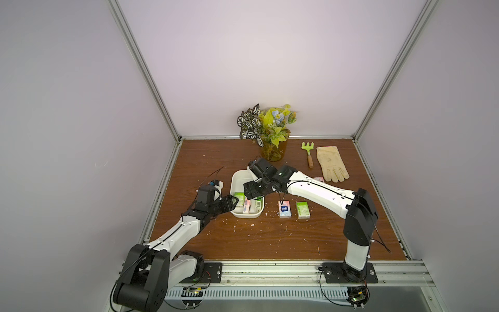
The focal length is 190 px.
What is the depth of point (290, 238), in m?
0.84
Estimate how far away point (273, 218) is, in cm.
89.4
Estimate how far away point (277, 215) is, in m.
0.90
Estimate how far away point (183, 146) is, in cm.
122.2
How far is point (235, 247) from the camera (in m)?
0.82
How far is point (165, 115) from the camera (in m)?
1.10
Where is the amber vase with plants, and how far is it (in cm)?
(269, 126), 98.4 cm
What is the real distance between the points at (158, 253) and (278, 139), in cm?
66.5
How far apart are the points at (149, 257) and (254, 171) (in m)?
0.37
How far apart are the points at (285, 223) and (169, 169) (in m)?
0.75
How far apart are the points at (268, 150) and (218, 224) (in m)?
0.48
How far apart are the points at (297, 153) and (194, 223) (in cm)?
75.1
